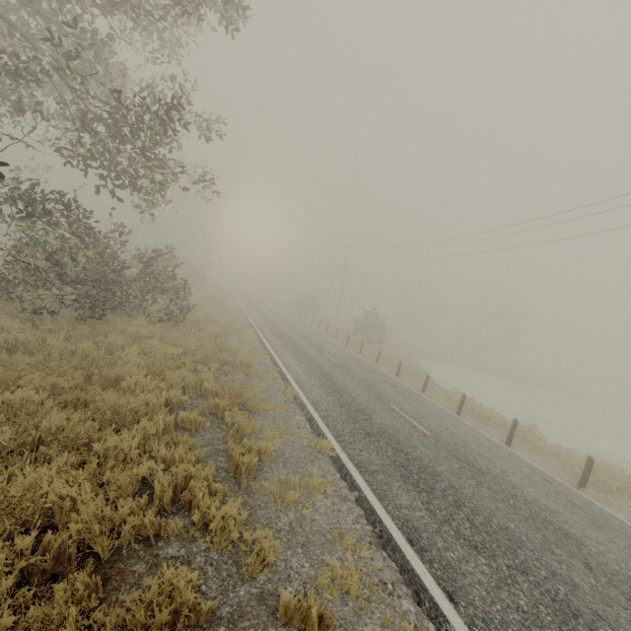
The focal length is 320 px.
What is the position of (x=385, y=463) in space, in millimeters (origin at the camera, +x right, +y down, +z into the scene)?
(1559, 3327, 7074)

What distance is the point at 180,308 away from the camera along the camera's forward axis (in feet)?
50.3

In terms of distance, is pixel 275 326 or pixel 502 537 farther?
pixel 275 326

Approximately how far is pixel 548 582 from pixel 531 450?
28.9 feet

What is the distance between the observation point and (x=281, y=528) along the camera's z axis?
461 cm

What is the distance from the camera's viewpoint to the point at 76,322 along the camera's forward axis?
10969 mm

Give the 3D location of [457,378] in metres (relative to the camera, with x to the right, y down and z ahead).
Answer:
(13.58, 5.97, 30.06)

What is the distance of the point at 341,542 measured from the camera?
4680 mm

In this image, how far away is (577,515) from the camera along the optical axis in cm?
718

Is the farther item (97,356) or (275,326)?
(275,326)

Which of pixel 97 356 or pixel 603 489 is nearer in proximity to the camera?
pixel 97 356

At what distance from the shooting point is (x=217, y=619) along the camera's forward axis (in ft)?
10.5

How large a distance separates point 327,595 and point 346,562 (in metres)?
0.44

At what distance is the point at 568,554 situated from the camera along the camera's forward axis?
5520 millimetres

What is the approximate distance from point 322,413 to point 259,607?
5803mm

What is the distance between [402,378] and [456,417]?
5868mm

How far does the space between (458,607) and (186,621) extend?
3.24 meters

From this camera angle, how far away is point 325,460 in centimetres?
683

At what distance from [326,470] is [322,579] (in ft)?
8.63

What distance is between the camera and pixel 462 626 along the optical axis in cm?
371

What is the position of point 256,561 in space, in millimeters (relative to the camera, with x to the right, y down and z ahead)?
(-703, 2947, 3779)

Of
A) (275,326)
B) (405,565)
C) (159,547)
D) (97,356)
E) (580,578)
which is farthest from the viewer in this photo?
(275,326)

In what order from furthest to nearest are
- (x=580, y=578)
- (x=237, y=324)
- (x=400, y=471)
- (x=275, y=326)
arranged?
(x=275, y=326) > (x=237, y=324) > (x=400, y=471) > (x=580, y=578)
